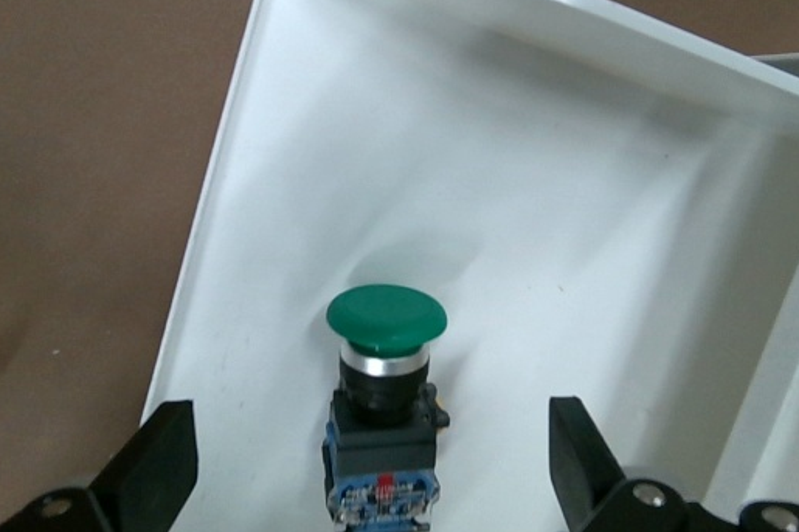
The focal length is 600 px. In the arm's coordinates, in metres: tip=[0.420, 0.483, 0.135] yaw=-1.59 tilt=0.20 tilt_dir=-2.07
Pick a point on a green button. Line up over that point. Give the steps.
Green button: at (385, 320)
Spot straight below the gripper: (364, 373)
Gap right in the image ≈ 0.008 m
Gap up in the image ≈ 0.015 m
Image right, in the arm's axes = (cos(yaw), sin(yaw)) = (cos(-1.59), sin(-1.59)) = (-0.019, -1.000)
Image up, in the arm's axes = (-sin(yaw), cos(yaw)) = (1.000, -0.019)
Move = gap right * image right + gap up * image up = 0.008 * (-0.019, -1.000) + 0.015 * (1.000, -0.019) = (0.015, -0.008) m
Target = tip + move = (0.420, 0.483) + (0.015, -0.008) = (0.435, 0.475) m
Distance to move = sqrt(0.015^2 + (-0.008)^2) = 0.017 m
Lined up already (within 0.02 m)? 0.017 < 0.02, so yes
